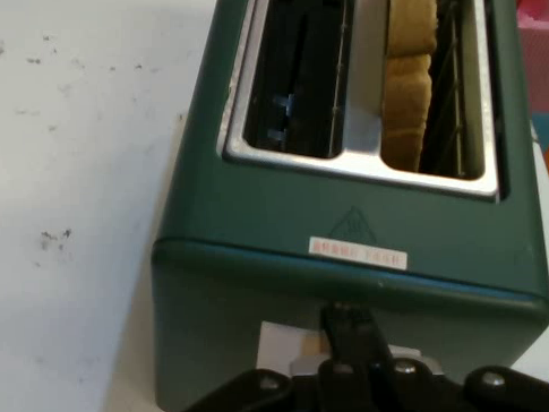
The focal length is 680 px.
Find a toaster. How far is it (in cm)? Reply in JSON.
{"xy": [288, 220], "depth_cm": 22.1}
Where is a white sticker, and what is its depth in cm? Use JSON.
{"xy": [341, 250], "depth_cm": 21.5}
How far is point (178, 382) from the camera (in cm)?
30.4
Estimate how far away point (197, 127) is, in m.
0.244
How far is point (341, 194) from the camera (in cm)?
22.7
